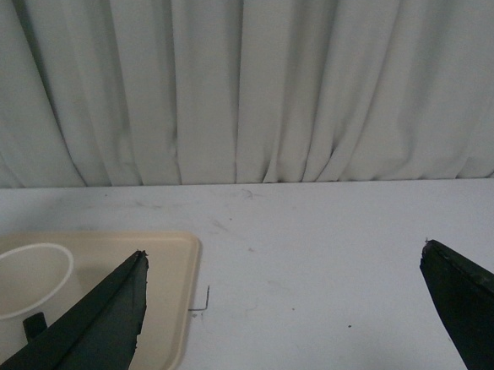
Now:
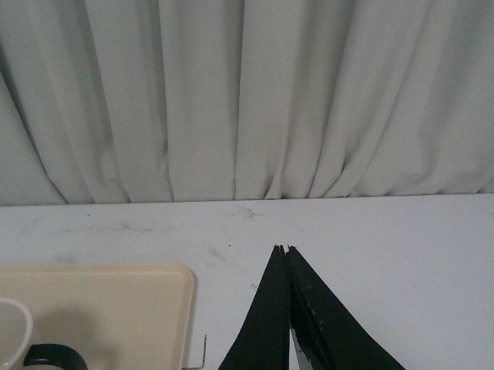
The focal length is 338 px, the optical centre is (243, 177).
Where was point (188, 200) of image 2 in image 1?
[194, 183]
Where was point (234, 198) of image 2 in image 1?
[235, 181]
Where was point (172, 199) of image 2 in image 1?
[180, 182]
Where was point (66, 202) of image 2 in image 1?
[86, 184]
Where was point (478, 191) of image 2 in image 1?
[456, 176]
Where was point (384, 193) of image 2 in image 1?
[371, 178]
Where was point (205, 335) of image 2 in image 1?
[208, 286]
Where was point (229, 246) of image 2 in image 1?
[230, 219]
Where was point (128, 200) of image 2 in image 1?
[141, 183]
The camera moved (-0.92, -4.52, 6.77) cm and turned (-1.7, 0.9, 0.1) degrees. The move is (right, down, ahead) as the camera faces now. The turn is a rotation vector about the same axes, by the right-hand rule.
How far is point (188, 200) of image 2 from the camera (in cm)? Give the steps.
Same point in image 1: (194, 183)
Lens distortion: small
With the camera's turn undone = (194, 183) rotated by (1.7, -0.9, -0.1) degrees = (189, 173)
Parallax in y = 173 − 200 = -27 px
Pixels from centre = 173 − 177 = -4 px
Depth = (focal length × move down − pixels from centre × move ahead) / parallax = (338 × (-4.52) − (-4) × 6.77) / (-27) = (-1527.76 − (-27.08)) / (-27) = -1500.68 / (-27) = 55.6 cm
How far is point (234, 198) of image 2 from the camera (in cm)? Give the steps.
Same point in image 1: (235, 181)
Lens distortion: small
With the camera's turn undone = (235, 181) rotated by (1.7, -0.9, -0.1) degrees = (230, 171)
Parallax in y = 171 − 198 = -27 px
Pixels from centre = 171 − 177 = -6 px
Depth = (focal length × move down − pixels from centre × move ahead) / parallax = (338 × (-4.52) − (-6) × 6.77) / (-27) = (-1527.76 − (-40.62)) / (-27) = -1487.14 / (-27) = 55.1 cm
